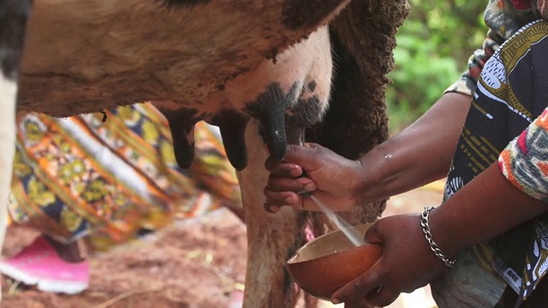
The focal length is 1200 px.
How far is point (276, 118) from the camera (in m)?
1.24
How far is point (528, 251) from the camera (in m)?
1.23
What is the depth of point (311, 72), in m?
1.29
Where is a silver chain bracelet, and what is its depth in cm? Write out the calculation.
Location: (431, 239)
Edge pixels: (422, 212), (449, 267)
Apparent size = √((449 − 422)² + (267 − 212)²) = 61 px
Real size ≈ 6.3 cm
Distance = focal length × real size ÷ apparent size = 1200 × 6.3 ÷ 61 = 123.9 cm
